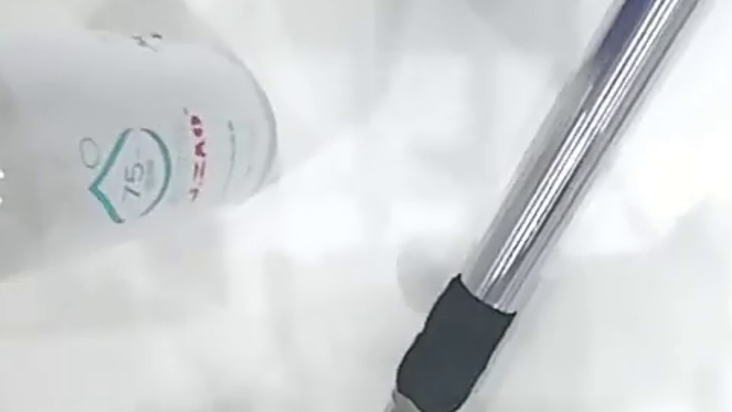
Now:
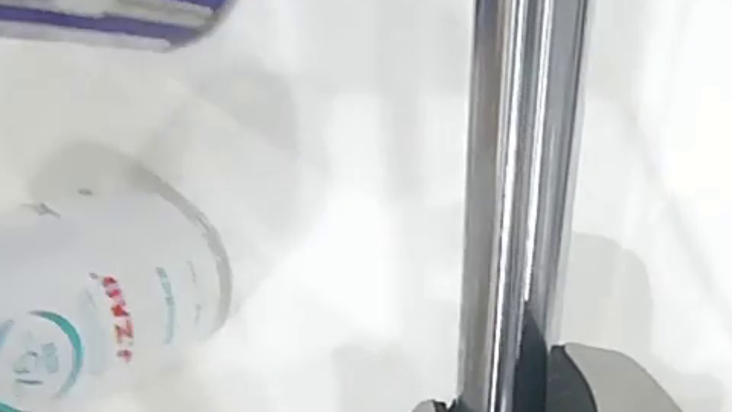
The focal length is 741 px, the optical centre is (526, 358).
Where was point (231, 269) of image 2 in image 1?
[277, 141]
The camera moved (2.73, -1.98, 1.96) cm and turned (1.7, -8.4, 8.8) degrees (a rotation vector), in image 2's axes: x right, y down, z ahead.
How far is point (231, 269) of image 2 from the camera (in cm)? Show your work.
In image 1: (277, 141)
Lens distortion: small
Corrected for the turn = (277, 141) rotated by (-1.7, 8.4, -8.8) degrees = (367, 203)
Parallax in x = 367 - 231 = 136 px
Pixels from centre = 367 - 526 = -159 px
Depth = (focal length * move right - pixels from centre * move ahead) / parallax = (741 * 2.73 - (-159) * 1.96) / 136 = (2022.93 - (-311.64)) / 136 = 2334.57 / 136 = 17.2 cm
